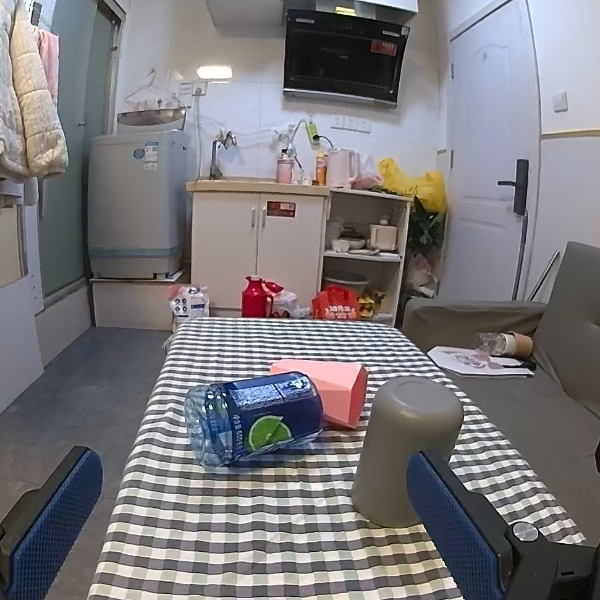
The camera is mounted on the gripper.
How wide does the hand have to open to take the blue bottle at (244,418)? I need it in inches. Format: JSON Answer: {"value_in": 2.5}
